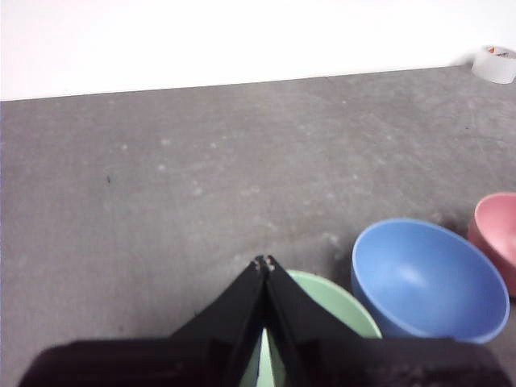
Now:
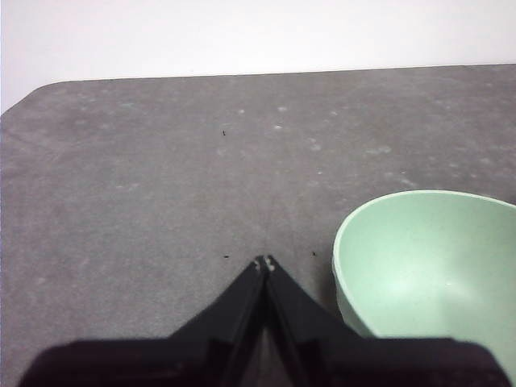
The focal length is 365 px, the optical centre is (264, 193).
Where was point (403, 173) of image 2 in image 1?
[268, 216]
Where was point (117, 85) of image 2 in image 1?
out of view
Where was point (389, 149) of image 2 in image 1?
[258, 189]
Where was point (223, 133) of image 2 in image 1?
[108, 179]
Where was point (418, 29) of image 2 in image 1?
[286, 47]
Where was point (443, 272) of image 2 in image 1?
hidden
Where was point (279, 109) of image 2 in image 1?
[162, 142]
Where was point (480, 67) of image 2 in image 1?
[339, 79]
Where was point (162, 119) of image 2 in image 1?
[41, 164]
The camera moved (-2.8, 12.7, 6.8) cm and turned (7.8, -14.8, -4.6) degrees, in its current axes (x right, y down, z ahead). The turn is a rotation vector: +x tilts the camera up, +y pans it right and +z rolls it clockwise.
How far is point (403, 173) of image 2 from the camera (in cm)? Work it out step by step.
Same point in image 1: (268, 216)
Lens distortion: small
Without the rotation = (268, 216) rotated by (-7.8, 14.8, 4.6) degrees = (362, 273)
Parallax in y = 273 − 173 = 100 px
Pixels from centre = 273 − 193 = 80 px
Depth = (focal length × move down − pixels from centre × move ahead) / parallax = (365 × 12.7 − 80 × 6.8) / 100 = (4635.5 − 544) / 100 = 4091.5 / 100 = 40.9 cm
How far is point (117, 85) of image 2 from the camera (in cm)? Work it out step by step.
Same point in image 1: out of view, so can't triangulate
Depth by eye ≈ 68.6 cm
